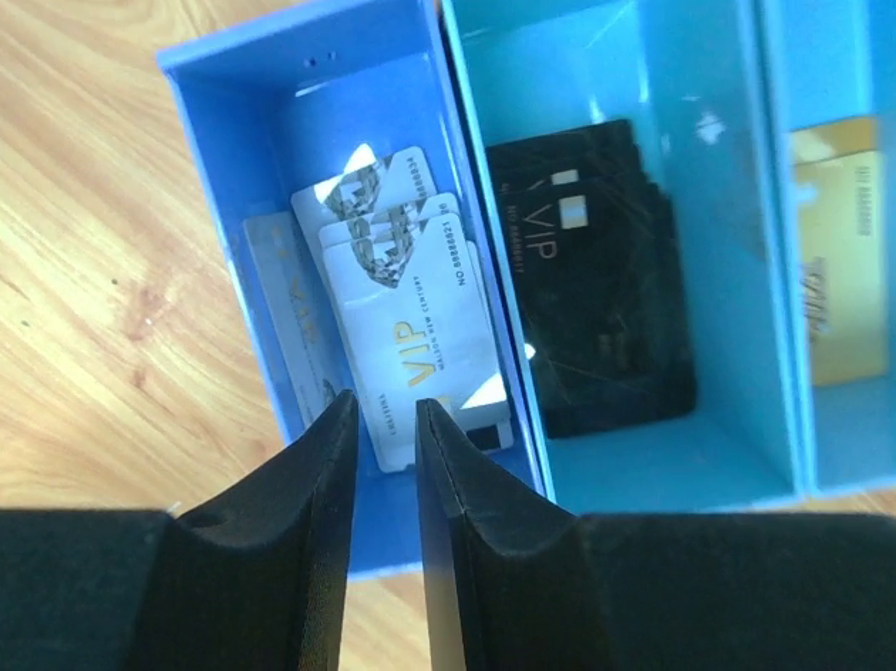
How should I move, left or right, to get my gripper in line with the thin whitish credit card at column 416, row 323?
It's right for the thin whitish credit card at column 416, row 323.

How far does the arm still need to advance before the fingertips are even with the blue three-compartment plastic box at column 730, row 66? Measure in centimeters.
Roughly 8.4 cm.

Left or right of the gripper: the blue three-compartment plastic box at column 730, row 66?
Right.

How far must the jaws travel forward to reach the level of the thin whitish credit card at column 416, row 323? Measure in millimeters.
78 mm or so.

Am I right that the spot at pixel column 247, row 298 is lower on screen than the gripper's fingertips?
No.

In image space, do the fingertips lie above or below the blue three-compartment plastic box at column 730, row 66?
The fingertips appear below the blue three-compartment plastic box at column 730, row 66 in the photo.

